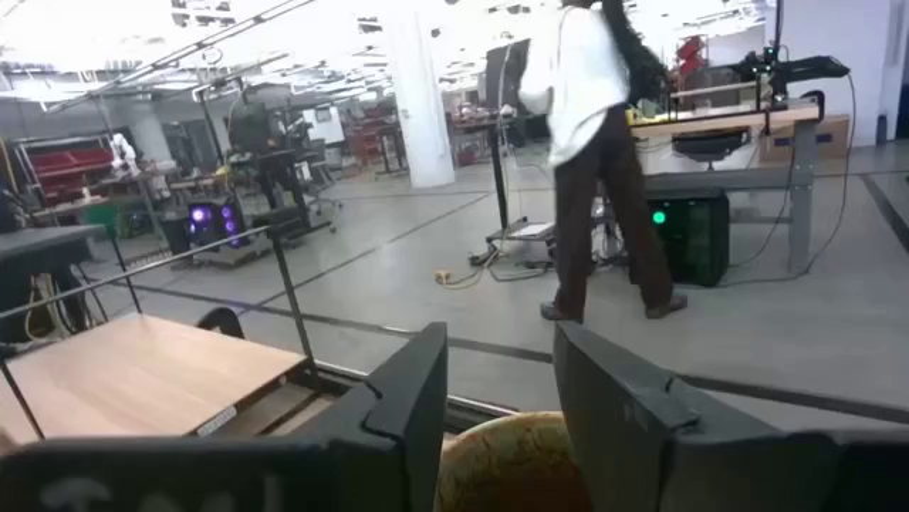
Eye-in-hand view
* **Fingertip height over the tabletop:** 0.16 meters
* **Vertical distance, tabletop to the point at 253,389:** 0.00 meters
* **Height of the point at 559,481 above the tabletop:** 0.05 meters
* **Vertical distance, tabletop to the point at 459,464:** 0.07 meters
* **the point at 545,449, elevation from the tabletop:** 0.06 meters
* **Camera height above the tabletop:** 0.22 meters
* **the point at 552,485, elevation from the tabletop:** 0.04 meters
